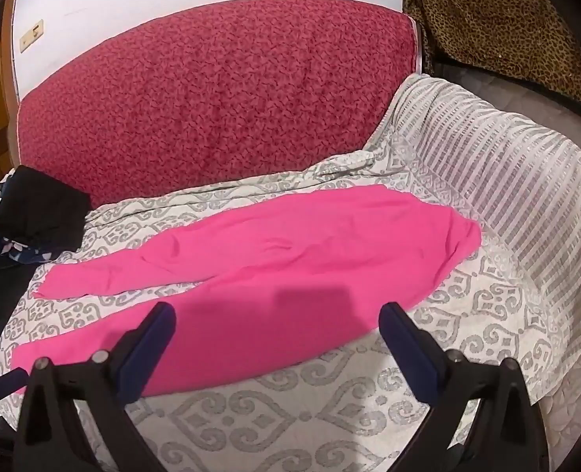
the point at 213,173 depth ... 21 inches
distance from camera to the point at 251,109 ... 19 inches
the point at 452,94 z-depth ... 15 inches
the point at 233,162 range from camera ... 21 inches
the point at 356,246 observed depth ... 13 inches
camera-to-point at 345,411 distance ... 7 inches
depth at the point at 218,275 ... 13 inches
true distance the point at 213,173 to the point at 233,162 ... 2 inches
